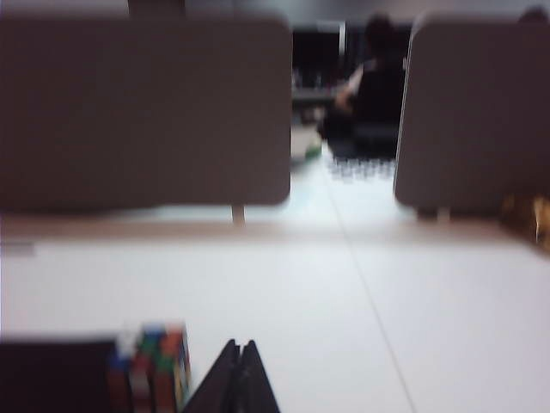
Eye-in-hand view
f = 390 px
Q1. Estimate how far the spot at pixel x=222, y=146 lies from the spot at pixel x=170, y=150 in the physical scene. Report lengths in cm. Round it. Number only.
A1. 9

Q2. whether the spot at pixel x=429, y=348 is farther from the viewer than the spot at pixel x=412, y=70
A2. no

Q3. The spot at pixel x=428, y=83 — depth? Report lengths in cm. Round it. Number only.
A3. 67

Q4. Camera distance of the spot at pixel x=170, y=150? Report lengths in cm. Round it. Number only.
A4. 70

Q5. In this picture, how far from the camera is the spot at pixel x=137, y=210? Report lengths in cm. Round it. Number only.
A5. 81

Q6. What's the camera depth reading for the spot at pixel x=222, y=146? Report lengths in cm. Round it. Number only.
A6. 70

